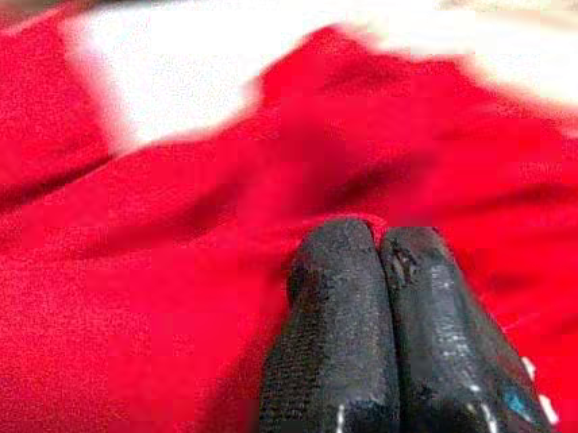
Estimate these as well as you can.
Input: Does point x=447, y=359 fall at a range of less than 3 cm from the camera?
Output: no
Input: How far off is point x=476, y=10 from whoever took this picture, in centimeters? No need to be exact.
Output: 49
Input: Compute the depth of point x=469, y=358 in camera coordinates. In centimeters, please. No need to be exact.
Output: 6
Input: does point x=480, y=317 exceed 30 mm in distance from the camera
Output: yes
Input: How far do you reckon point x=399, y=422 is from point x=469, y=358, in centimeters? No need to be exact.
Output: 1
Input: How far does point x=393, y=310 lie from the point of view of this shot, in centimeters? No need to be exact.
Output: 7
